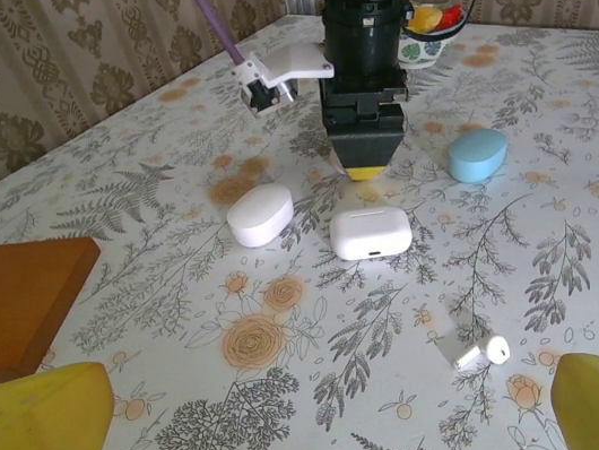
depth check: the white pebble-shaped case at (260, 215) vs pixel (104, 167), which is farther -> pixel (104, 167)
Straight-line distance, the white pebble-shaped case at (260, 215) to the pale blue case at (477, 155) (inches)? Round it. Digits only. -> 7
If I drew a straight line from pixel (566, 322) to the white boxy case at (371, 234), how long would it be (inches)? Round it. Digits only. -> 5
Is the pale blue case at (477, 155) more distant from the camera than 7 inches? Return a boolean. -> true
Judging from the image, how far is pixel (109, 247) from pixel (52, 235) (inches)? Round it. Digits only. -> 3
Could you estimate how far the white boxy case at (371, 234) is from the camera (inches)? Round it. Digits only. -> 12
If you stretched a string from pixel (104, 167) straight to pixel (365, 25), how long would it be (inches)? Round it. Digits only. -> 13
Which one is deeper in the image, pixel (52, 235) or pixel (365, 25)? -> pixel (52, 235)
